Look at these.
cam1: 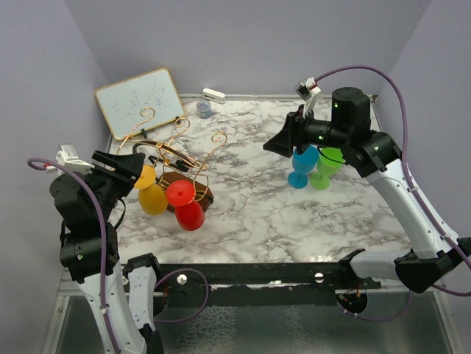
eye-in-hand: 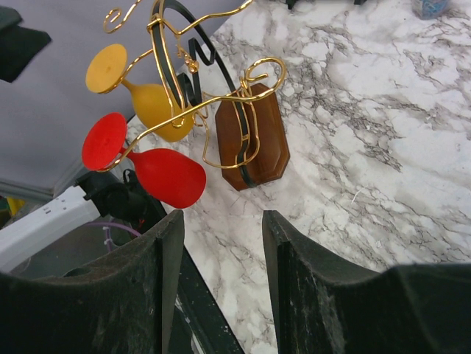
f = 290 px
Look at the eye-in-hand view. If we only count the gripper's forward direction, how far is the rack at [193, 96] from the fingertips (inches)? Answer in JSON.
{"estimate_in": 9.5}
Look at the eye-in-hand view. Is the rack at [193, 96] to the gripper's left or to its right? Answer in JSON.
{"estimate": "left"}
